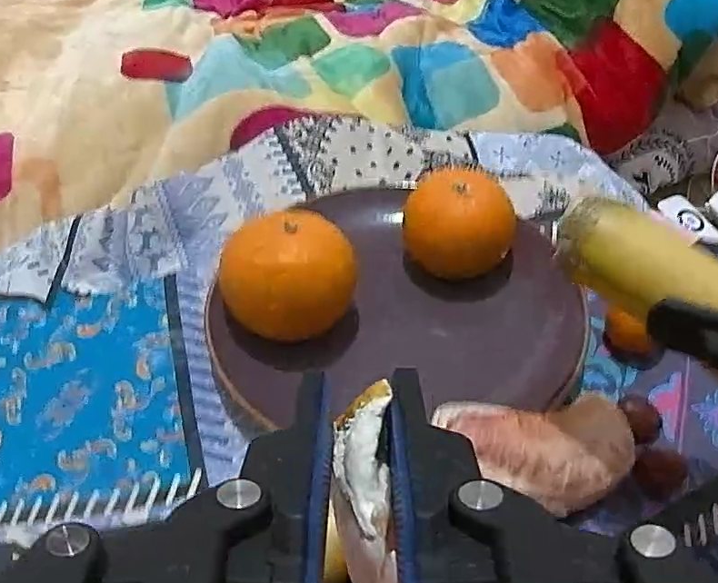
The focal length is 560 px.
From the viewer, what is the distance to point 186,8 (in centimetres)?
71.5

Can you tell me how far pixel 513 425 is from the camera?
0.685ft

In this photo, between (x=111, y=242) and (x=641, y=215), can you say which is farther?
(x=111, y=242)

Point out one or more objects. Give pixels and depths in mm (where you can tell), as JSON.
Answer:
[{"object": "dark brown plate", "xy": [451, 349], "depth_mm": 278}, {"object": "pinkish pomelo wedge", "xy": [363, 477], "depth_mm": 114}, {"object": "heaped colourful quilt", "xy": [270, 67]}]

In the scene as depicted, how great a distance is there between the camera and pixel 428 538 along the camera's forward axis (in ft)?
0.25

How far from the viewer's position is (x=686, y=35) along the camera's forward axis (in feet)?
1.74

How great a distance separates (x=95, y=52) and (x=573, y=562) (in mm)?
681

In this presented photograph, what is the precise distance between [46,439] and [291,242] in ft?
0.52

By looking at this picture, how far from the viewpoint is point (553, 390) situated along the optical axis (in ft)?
0.78

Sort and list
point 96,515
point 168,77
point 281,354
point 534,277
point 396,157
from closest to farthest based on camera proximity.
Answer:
point 96,515 → point 281,354 → point 534,277 → point 396,157 → point 168,77

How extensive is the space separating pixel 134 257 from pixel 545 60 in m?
0.50

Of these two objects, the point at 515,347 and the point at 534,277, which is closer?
the point at 515,347

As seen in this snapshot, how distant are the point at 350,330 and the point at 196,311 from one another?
0.09 m

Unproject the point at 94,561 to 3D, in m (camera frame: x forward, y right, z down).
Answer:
(0.066, -0.037, 0.039)

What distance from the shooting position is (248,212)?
435 millimetres

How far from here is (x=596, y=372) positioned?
10.64 inches

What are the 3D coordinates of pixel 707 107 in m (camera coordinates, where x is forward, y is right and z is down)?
(0.687, 0.525, -0.265)

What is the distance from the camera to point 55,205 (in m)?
0.44
